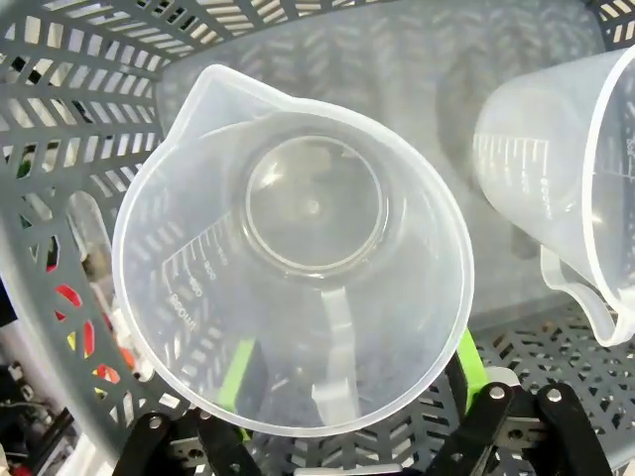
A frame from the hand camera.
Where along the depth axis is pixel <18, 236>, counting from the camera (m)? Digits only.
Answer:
0.09
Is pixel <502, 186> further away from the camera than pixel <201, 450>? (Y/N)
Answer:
Y
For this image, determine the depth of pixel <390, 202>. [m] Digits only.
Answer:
0.17
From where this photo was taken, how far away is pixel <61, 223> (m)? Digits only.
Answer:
0.11
